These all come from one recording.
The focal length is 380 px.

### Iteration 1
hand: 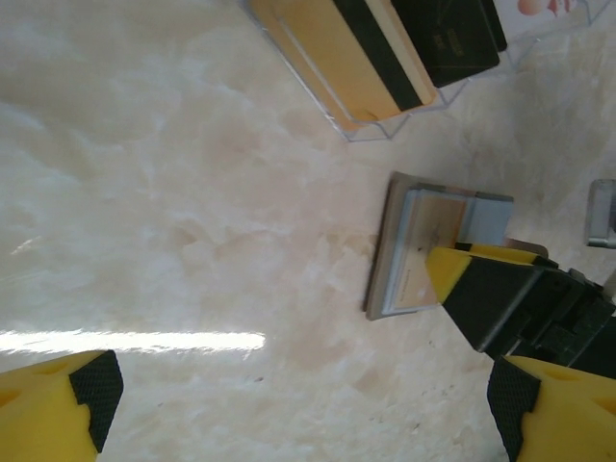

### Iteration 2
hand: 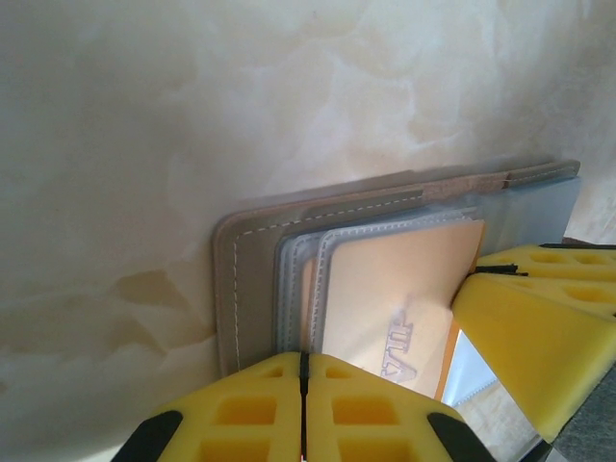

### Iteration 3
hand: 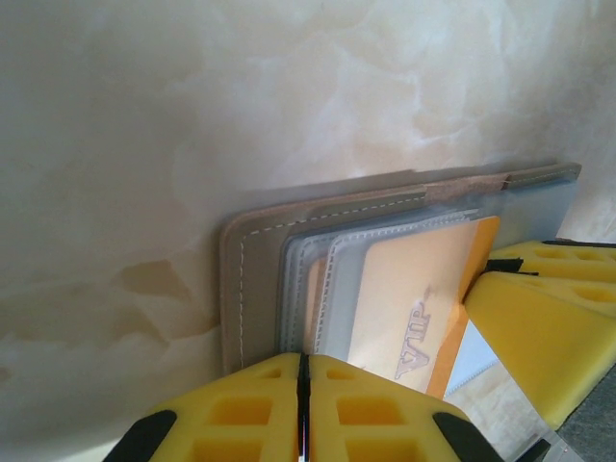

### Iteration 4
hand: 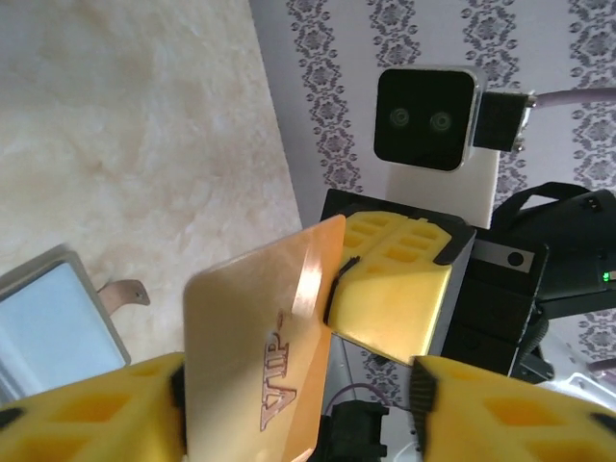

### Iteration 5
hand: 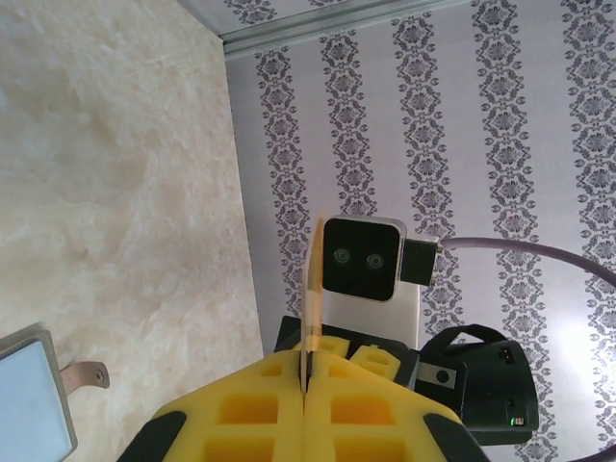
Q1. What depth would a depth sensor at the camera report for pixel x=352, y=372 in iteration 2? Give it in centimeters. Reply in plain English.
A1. From the look of it, pixel x=352, y=372 in iteration 2 is 7.9 centimeters from the camera.

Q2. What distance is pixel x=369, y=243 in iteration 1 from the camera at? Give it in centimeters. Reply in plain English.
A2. Pixel x=369, y=243 in iteration 1 lies at roughly 26.6 centimeters from the camera.

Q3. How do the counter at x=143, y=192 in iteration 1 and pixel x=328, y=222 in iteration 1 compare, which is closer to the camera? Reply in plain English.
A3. Comparing how far the counter at x=143, y=192 in iteration 1 and pixel x=328, y=222 in iteration 1 are from the camera, the nearer is the counter at x=143, y=192 in iteration 1.

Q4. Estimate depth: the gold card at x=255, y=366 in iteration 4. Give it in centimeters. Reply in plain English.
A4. The gold card at x=255, y=366 in iteration 4 sits 8.3 centimeters from the camera.

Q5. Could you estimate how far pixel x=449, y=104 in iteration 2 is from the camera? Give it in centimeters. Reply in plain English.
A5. In camera coordinates, pixel x=449, y=104 in iteration 2 has a depth of 10.2 centimeters.

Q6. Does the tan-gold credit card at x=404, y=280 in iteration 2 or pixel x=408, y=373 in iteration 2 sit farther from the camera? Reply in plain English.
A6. Of the tan-gold credit card at x=404, y=280 in iteration 2 and pixel x=408, y=373 in iteration 2, the one sitting further away is pixel x=408, y=373 in iteration 2.

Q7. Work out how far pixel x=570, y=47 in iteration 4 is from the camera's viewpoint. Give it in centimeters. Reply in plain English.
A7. Pixel x=570, y=47 in iteration 4 has a depth from the camera of 53.3 centimeters.

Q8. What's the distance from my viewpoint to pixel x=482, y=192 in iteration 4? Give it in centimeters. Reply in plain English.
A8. The camera is separated from pixel x=482, y=192 in iteration 4 by 16.7 centimeters.

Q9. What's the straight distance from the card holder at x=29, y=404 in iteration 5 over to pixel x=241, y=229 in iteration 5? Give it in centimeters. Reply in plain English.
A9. The segment joining the card holder at x=29, y=404 in iteration 5 and pixel x=241, y=229 in iteration 5 has a length of 44.5 centimeters.

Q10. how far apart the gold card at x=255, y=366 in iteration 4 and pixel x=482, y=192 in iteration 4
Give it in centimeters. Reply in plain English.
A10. The 3D distance between the gold card at x=255, y=366 in iteration 4 and pixel x=482, y=192 in iteration 4 comes to 13.2 centimeters.

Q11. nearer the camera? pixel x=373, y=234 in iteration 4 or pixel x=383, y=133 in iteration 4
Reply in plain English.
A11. In the comparison between pixel x=373, y=234 in iteration 4 and pixel x=383, y=133 in iteration 4, the closer to the camera is pixel x=373, y=234 in iteration 4.

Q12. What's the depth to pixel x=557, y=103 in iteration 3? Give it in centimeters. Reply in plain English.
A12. The z-distance from the camera to pixel x=557, y=103 in iteration 3 is 13.5 centimeters.

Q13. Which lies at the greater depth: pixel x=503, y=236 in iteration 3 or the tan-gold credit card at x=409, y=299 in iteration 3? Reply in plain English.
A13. Of pixel x=503, y=236 in iteration 3 and the tan-gold credit card at x=409, y=299 in iteration 3, the more distant from the viewpoint is pixel x=503, y=236 in iteration 3.

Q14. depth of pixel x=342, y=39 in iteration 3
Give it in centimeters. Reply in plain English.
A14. Along the camera's viewing axis, pixel x=342, y=39 in iteration 3 is 7.4 centimeters out.

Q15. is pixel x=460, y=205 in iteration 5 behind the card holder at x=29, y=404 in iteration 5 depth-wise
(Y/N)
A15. Y.

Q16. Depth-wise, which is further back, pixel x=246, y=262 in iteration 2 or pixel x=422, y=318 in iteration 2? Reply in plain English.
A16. Between pixel x=422, y=318 in iteration 2 and pixel x=246, y=262 in iteration 2, the one that lies farther from the camera is pixel x=422, y=318 in iteration 2.

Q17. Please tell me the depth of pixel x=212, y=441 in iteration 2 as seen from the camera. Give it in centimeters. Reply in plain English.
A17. Pixel x=212, y=441 in iteration 2 appears at a camera distance of 5.7 centimeters.

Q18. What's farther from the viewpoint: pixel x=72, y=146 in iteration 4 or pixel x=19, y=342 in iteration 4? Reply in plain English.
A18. Of pixel x=72, y=146 in iteration 4 and pixel x=19, y=342 in iteration 4, the camera is farther from pixel x=72, y=146 in iteration 4.

